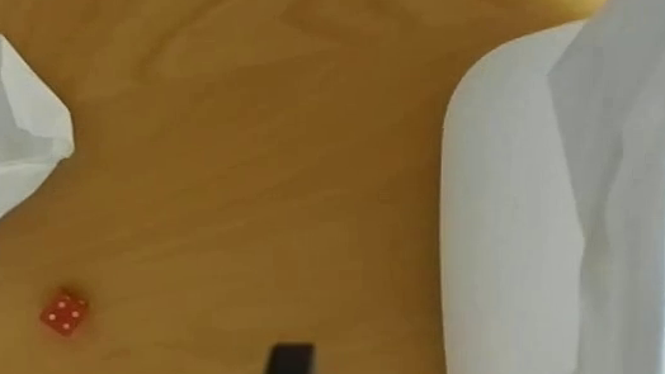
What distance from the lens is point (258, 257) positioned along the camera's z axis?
0.446 metres

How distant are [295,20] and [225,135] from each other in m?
0.060

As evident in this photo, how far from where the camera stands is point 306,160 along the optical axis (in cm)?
44.2

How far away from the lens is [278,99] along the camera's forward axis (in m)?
0.436

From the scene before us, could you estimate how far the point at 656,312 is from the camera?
167 mm

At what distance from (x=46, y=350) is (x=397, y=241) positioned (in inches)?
6.84

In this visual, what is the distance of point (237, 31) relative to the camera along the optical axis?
0.429m

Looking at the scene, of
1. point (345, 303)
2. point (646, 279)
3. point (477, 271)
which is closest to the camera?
point (646, 279)

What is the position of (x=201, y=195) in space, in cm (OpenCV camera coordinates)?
(-6.0, 0.5, 43.7)

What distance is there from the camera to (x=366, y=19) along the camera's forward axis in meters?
0.436

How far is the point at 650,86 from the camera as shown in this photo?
170 mm

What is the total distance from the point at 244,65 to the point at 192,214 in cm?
7.3

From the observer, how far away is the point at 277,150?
1.441ft

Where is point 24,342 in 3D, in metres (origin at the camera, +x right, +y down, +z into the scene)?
(-0.143, 0.073, 0.436)

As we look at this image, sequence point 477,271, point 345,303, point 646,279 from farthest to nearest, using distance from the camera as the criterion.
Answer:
1. point 345,303
2. point 477,271
3. point 646,279

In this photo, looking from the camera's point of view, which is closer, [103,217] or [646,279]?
[646,279]

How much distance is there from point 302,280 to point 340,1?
131 mm

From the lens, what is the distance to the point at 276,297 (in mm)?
450

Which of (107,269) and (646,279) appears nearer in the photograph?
(646,279)

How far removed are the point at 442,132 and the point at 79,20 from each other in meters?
0.170

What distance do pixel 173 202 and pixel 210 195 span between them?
1.7 centimetres

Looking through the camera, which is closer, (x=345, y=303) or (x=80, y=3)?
(x=80, y=3)

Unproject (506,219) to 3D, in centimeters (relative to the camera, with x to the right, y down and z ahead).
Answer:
(7.6, 1.5, 40.4)
